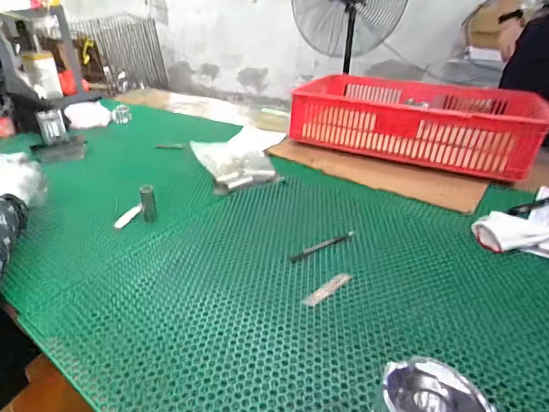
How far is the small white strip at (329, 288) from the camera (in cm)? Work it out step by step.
Endpoints: (306, 305), (348, 274)
Real span ≈ 8.5 cm
Apparent span = √((348 - 306)² + (305 - 274)²) = 52 px
Focal length ≈ 350 px
Distance from the camera = focal length · real span / apparent span = 350 · 8.5 / 52 = 57.2 cm
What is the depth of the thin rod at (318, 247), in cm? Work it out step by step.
Endpoints: (290, 260), (354, 231)
Real span ≈ 13.2 cm
Apparent span = √((354 - 290)² + (260 - 231)²) = 70 px
Distance from the camera = focal length · real span / apparent span = 350 · 13.2 / 70 = 66.0 cm
